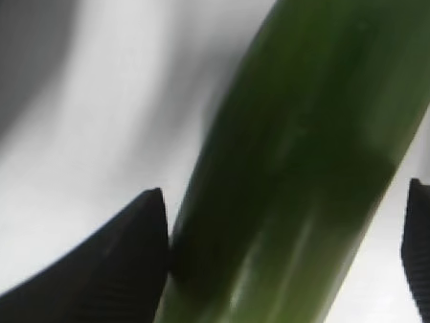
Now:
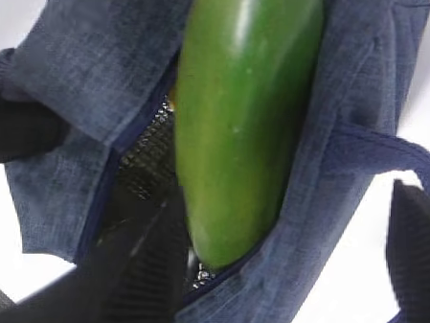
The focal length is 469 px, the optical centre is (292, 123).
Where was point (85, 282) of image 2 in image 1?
on the gripper
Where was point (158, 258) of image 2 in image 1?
on the gripper
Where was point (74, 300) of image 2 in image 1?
on the gripper
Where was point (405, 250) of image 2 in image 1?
on the gripper
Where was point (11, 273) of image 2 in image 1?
out of view
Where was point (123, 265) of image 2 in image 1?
on the gripper
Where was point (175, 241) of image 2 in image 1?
on the gripper
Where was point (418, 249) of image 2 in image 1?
on the gripper
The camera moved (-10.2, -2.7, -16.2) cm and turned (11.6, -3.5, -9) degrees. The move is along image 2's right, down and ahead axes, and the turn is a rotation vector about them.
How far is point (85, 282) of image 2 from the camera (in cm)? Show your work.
Same point in image 1: it moves with the camera, so can't triangulate
Estimated depth ≈ 7.7 cm
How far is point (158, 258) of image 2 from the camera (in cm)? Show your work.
Same point in image 1: it moves with the camera, so can't triangulate
Estimated depth ≈ 9.6 cm
